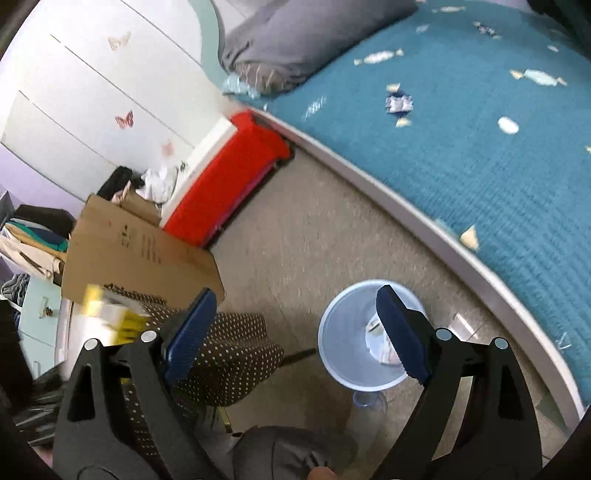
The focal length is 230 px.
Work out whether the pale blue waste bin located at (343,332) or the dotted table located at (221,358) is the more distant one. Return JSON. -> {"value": "pale blue waste bin"}
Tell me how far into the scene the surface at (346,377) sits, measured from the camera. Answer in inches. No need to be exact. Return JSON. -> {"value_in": 16}
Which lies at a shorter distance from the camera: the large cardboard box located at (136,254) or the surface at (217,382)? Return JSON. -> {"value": "surface at (217,382)"}
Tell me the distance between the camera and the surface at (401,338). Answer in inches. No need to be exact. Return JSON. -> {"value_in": 3}
